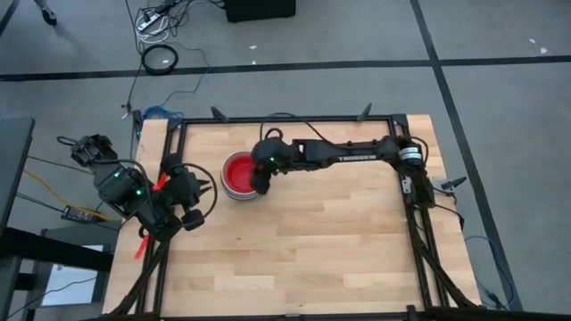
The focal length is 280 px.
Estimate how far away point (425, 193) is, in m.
0.889
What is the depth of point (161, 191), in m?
0.625
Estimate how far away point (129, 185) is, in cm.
54.2
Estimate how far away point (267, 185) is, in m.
0.826
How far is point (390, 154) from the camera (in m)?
0.679
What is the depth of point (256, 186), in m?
0.802
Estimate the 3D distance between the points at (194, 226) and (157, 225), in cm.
12.1
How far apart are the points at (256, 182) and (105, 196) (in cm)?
37.3
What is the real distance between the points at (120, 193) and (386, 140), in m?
0.591
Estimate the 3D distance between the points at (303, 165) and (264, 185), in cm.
15.7
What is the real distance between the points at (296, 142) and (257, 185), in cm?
16.7
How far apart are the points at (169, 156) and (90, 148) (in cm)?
16.0
